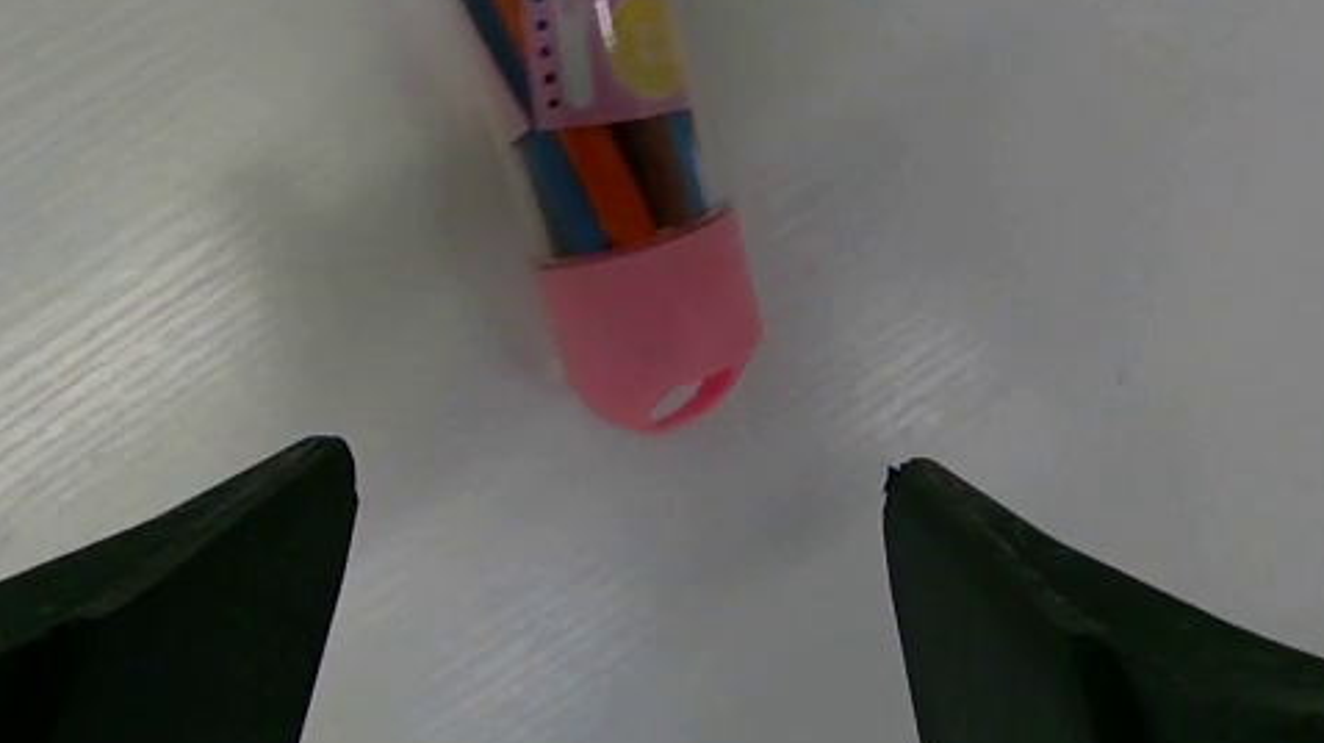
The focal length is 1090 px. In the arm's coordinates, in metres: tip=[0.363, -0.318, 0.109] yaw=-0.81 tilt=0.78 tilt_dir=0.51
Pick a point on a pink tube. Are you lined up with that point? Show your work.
Pink tube: pixel (574, 65)
Spot straight below the gripper: (528, 372)
Error right in the picture ≈ 0.003 m
Error up in the picture ≈ 0.060 m
Picture right, in the arm's axes = (cos(yaw), sin(yaw)) = (cos(-0.81), sin(-0.81)) = (0.689, -0.724)
Picture up, in the arm's axes = (-sin(yaw), cos(yaw)) = (0.724, 0.689)
Move = error right · picture right + error up · picture up = 0.003 · (0.689, -0.724) + 0.060 · (0.724, 0.689) = (0.046, 0.039) m
Goal = tip + move = (0.363, -0.318) + (0.046, 0.039) = (0.409, -0.279) m
Distance to move = √(0.046² + 0.039²) = 0.060 m
Lined up (within 0.02 m)? 0.060 ≥ 0.02, so no
